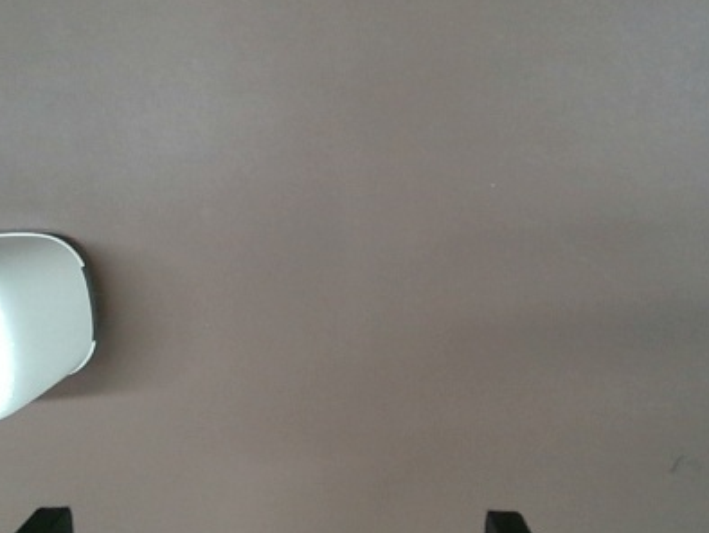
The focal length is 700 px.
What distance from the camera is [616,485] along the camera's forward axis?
2.170 ft

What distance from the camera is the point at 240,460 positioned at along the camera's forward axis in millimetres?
659

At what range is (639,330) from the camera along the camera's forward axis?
0.639m

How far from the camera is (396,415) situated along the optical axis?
2.138ft

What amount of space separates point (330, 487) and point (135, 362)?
220 millimetres

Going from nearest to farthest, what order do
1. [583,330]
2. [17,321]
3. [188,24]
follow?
[17,321] → [188,24] → [583,330]

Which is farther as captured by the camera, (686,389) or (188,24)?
(686,389)

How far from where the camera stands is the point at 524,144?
0.614 meters

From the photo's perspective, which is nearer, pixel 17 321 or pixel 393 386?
pixel 17 321

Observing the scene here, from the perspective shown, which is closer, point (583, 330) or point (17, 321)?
point (17, 321)

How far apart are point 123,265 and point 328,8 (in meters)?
0.291

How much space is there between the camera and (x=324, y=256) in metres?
0.629

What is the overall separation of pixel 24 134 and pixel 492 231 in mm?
426

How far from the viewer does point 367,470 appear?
0.660 meters

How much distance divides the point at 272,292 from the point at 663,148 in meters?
0.363

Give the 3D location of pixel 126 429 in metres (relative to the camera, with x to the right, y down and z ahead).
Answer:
(-0.219, 0.156, 0.655)

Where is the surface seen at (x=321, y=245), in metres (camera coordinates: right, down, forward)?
(-0.031, -0.018, 0.628)

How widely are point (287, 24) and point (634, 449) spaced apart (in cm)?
49.7

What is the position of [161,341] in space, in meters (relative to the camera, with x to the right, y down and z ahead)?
(-0.181, 0.070, 0.642)

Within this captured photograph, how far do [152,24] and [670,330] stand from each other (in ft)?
1.747

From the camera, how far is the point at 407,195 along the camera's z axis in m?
0.621

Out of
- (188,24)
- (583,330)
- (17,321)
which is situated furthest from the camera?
(583,330)

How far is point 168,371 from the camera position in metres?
0.646
